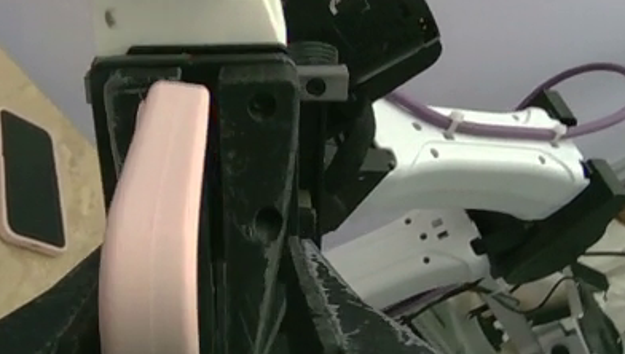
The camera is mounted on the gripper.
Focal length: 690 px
In this image, the depth of the point at (x=268, y=67) is roughly 191 mm.
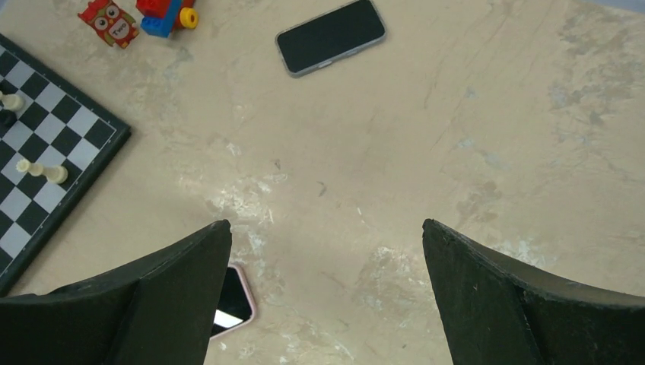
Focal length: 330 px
In this image, the depth of the point at (x=386, y=64) is roughly 455 mm.
